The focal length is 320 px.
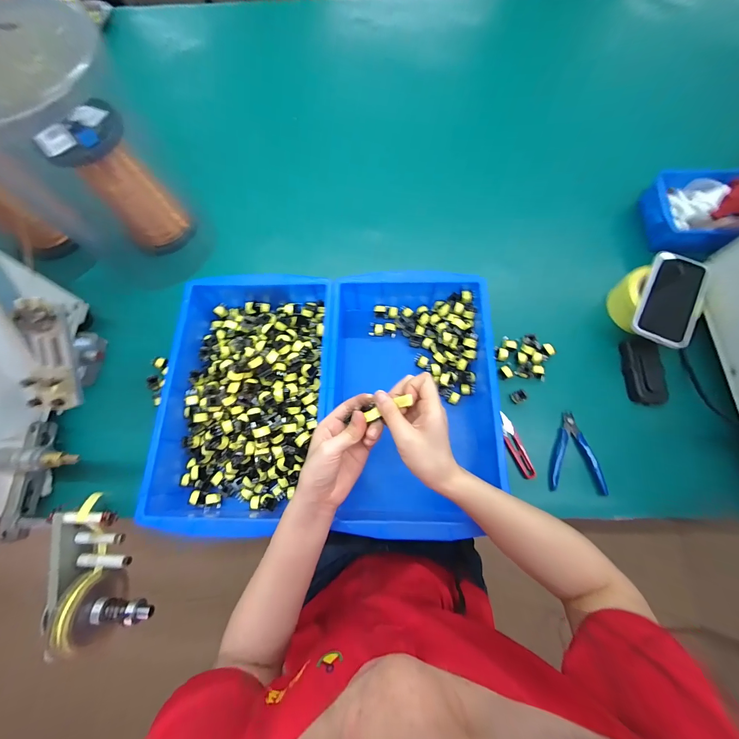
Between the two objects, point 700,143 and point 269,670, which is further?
point 700,143

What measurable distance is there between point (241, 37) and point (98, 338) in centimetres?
94.0

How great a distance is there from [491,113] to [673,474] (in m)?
0.960

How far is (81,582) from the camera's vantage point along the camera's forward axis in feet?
1.378

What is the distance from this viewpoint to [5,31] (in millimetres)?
365

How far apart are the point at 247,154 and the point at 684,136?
1.095 metres

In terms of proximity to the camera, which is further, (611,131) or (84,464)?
(611,131)

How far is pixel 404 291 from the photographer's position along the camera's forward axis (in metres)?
0.526

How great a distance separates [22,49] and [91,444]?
533 millimetres

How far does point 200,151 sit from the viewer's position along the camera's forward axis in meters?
0.977

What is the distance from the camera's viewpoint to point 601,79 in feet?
2.333

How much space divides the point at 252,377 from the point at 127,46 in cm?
98.1

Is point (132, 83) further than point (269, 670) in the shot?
Yes

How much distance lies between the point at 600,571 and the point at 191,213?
1.202 m

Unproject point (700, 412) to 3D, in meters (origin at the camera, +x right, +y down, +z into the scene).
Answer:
(0.458, 0.060, 0.445)

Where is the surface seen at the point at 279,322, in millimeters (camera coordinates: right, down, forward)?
(-138, -72, 493)

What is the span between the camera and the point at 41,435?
1.556 feet

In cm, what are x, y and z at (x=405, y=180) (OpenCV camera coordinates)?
(11.6, -61.6, 104.8)

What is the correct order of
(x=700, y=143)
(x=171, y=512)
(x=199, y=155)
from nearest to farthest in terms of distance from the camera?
(x=171, y=512)
(x=700, y=143)
(x=199, y=155)

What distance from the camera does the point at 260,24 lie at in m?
0.884

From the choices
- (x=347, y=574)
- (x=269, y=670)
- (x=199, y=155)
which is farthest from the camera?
(x=199, y=155)

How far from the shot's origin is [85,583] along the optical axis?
419 millimetres

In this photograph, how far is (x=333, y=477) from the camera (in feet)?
1.104
